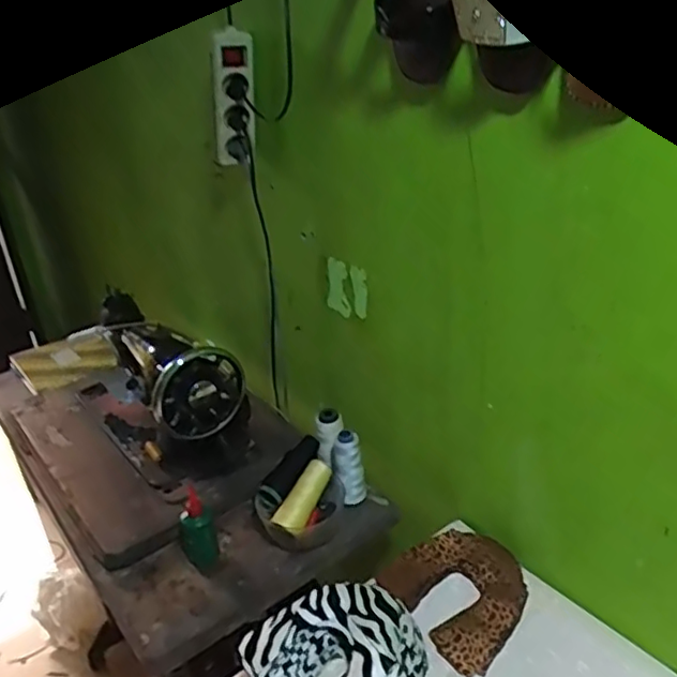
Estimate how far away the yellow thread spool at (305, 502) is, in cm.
92.1
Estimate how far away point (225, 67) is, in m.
0.90
